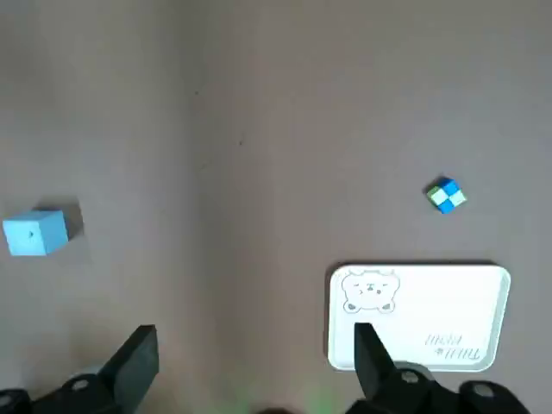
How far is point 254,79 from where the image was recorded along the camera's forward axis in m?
0.49

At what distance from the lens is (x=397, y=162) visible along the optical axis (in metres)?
0.52

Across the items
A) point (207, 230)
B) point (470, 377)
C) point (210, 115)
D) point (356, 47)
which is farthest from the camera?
point (470, 377)

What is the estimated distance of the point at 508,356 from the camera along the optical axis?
61.1cm

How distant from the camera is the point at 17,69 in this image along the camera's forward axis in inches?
20.06

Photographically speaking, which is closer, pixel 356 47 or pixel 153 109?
pixel 356 47

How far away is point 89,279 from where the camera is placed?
61.4 centimetres

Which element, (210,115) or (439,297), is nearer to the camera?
(210,115)

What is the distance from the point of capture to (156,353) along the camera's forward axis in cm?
14.3

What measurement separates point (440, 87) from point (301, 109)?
20.4 cm

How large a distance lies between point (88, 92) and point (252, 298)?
43.4 cm

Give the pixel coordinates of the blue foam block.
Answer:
[35, 234]

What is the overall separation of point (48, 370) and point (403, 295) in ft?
2.37

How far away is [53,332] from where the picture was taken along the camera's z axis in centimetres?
65.4

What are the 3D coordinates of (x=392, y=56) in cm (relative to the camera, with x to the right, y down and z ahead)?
(16.5, -21.7, 47.4)

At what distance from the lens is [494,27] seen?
0.46 meters

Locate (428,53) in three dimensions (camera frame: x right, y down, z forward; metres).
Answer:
(0.214, -0.221, 0.470)

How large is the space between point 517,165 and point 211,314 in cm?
57.0
